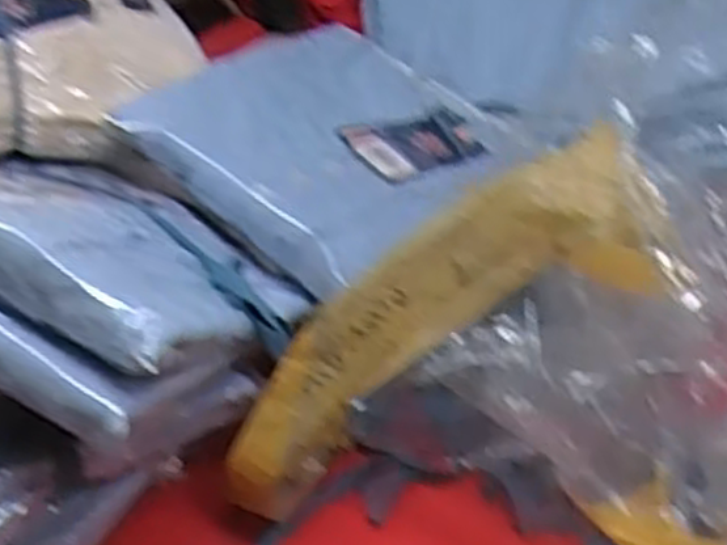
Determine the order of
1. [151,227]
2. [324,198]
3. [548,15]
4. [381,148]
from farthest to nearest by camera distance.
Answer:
[548,15]
[381,148]
[324,198]
[151,227]

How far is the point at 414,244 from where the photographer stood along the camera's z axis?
18.74 inches

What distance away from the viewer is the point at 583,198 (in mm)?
438

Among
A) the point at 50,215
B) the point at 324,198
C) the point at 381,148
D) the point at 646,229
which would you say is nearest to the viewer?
the point at 646,229

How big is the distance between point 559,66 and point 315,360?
0.355 metres

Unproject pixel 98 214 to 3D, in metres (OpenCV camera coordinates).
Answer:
(-0.131, -0.029, 0.516)

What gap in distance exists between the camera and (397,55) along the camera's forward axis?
0.815 meters

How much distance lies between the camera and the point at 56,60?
0.618m

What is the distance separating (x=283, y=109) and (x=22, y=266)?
11.24 inches

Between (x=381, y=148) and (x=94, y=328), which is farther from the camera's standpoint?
(x=381, y=148)

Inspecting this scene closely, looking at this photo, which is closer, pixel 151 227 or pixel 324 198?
pixel 151 227

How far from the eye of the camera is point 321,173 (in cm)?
63.2

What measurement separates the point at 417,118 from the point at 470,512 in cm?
28.4

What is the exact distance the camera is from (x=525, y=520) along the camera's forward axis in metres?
0.568

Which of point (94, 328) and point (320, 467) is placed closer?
point (94, 328)

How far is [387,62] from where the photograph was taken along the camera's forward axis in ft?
2.551

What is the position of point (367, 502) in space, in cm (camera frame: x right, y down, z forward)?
(0.2, 12.6, 57.2)

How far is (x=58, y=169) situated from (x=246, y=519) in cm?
23.6

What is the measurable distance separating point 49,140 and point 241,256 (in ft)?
0.442

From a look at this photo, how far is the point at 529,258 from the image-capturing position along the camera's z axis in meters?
0.450

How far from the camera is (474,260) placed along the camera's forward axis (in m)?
0.473

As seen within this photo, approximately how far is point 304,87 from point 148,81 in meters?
0.115

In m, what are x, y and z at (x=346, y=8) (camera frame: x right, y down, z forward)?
(-0.014, -0.218, 0.865)
